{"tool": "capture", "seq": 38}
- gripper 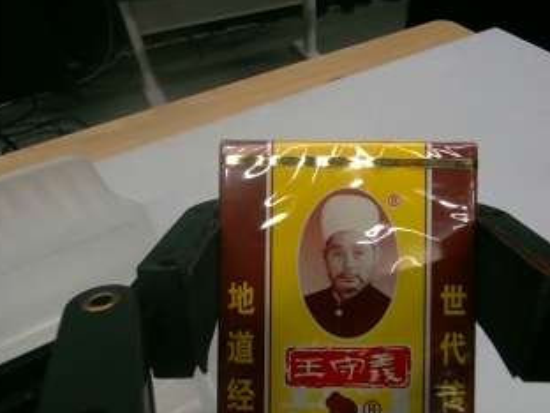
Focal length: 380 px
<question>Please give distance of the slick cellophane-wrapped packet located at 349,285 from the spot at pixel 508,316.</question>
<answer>33mm.</answer>
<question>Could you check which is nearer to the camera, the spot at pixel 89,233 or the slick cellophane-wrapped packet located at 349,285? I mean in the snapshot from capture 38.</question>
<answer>The slick cellophane-wrapped packet located at 349,285.</answer>
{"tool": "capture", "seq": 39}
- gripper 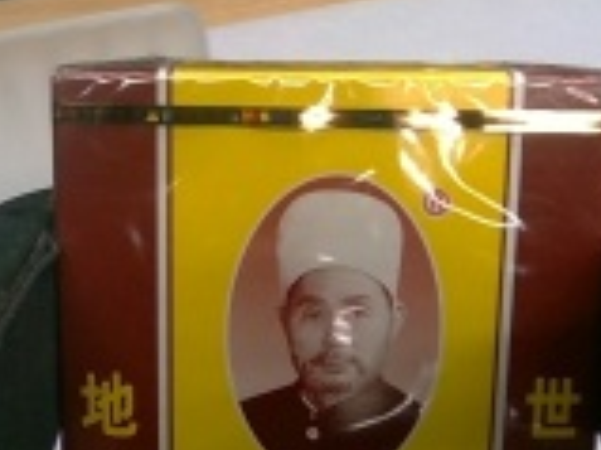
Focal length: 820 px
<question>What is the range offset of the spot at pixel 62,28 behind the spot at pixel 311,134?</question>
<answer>149mm.</answer>
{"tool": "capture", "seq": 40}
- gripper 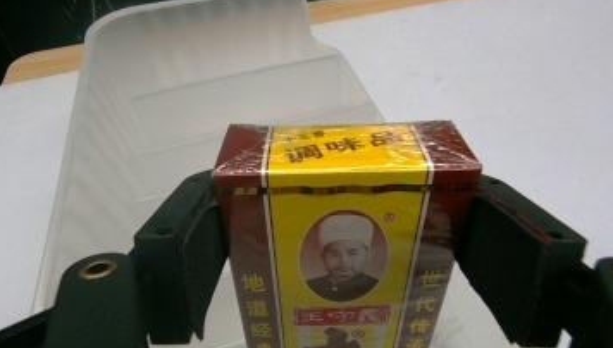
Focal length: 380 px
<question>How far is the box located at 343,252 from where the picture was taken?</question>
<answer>87mm.</answer>
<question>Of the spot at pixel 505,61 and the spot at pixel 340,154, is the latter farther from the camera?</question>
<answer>No.</answer>
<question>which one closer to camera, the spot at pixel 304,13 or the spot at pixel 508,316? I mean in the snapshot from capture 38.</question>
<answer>The spot at pixel 508,316.</answer>
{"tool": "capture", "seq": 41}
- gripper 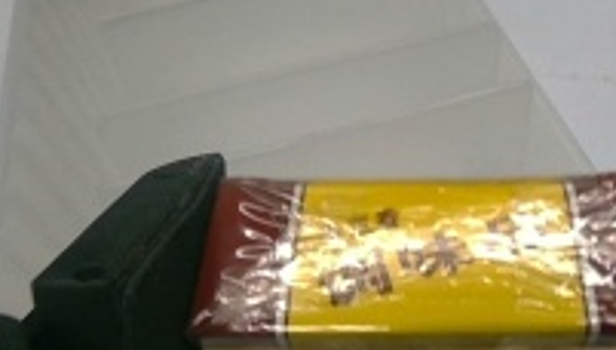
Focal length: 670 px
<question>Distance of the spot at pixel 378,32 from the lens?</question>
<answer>256mm.</answer>
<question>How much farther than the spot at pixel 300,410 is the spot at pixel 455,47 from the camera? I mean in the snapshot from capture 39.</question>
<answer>301mm.</answer>
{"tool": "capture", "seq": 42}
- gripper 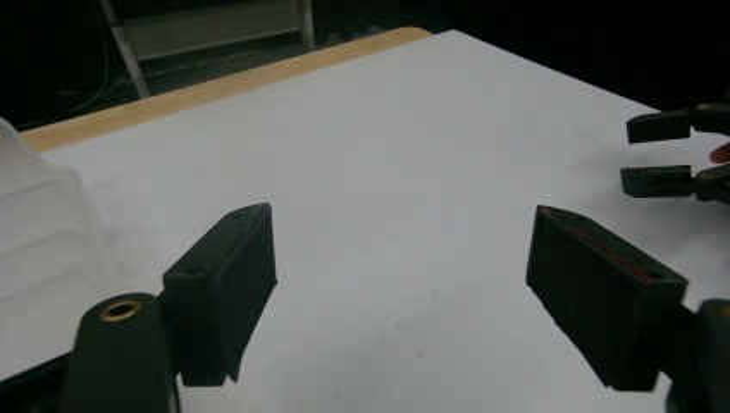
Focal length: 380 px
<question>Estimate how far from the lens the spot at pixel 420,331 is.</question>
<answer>224mm.</answer>
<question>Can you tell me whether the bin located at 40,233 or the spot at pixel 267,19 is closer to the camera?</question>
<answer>The bin located at 40,233.</answer>
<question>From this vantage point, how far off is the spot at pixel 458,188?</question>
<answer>316mm.</answer>
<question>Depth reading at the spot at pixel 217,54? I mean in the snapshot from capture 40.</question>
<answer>243mm.</answer>
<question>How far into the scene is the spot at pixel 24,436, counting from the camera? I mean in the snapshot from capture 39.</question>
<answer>75mm.</answer>
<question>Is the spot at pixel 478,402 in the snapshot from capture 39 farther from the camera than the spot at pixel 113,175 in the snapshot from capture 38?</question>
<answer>No.</answer>
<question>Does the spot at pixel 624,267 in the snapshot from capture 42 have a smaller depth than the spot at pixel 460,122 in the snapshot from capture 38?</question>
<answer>Yes.</answer>
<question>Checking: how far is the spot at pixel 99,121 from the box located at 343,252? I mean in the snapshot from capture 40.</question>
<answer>140mm.</answer>
